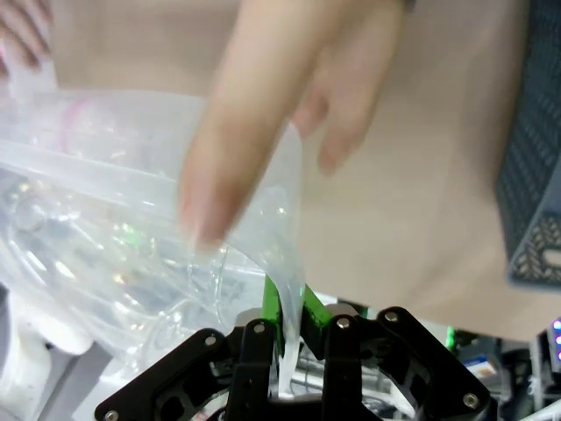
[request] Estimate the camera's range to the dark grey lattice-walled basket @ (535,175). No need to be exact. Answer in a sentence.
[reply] Relative to the camera, the dark grey lattice-walled basket @ (535,175) sits at a depth of 20 centimeters.
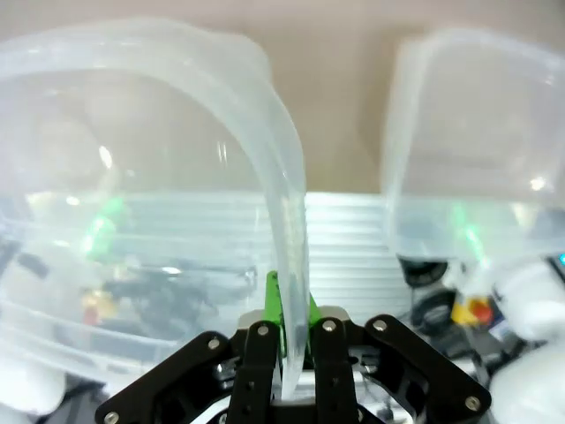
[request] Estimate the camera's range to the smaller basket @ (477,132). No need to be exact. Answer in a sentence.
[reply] Relative to the camera, the smaller basket @ (477,132) sits at a depth of 30 centimeters.
